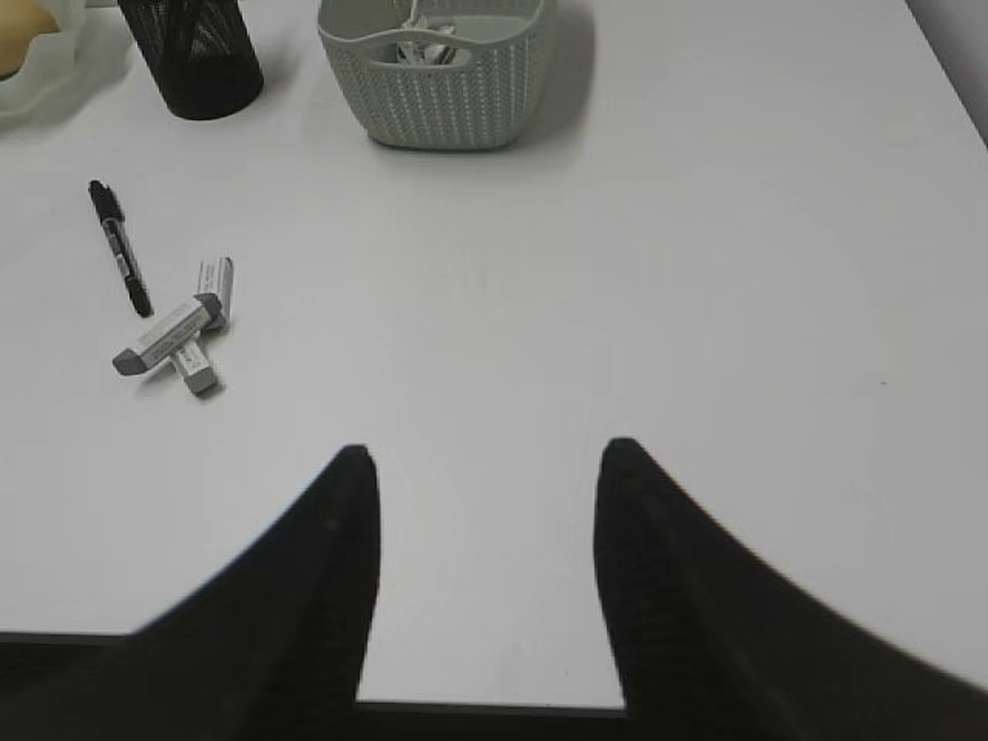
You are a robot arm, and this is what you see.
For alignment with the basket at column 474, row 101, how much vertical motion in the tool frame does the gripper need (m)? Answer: up: 0.012
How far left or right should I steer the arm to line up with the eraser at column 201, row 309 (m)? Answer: left: 0.156
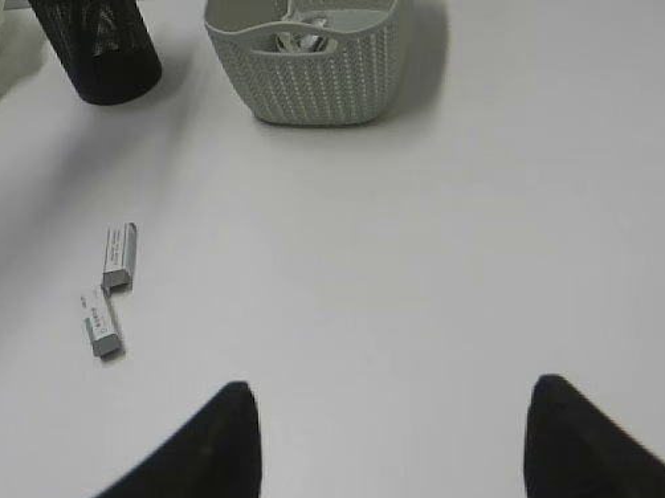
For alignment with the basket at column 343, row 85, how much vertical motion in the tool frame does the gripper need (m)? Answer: up: 0.013
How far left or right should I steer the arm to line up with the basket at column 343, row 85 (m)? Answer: left: 0.031
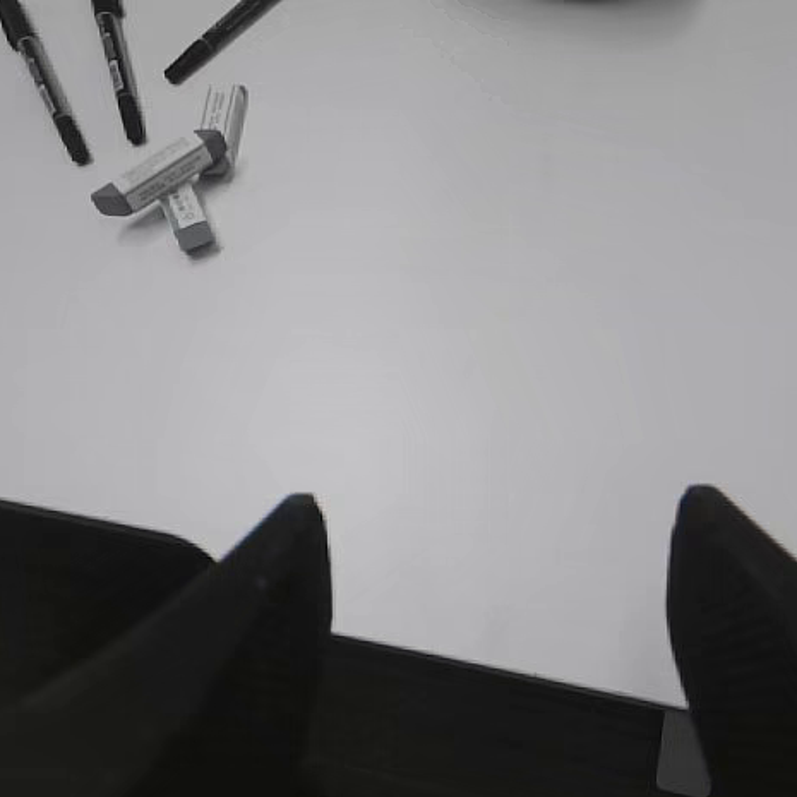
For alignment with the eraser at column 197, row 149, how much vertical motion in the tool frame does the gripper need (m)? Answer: up: 0.007
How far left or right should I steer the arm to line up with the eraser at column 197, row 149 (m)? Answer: left: 0.138
